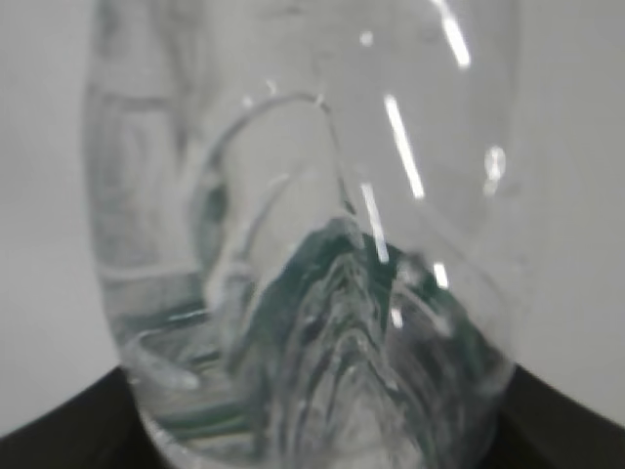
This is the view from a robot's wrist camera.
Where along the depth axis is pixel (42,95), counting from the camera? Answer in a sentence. The camera is 324 mm from pixel (42,95).
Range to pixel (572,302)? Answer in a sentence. Its depth is about 313 mm.
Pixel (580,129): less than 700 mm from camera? Yep
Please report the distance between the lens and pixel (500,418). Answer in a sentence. It's roughly 71 mm from the lens.
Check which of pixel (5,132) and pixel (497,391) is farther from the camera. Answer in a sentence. Pixel (5,132) is the more distant one.
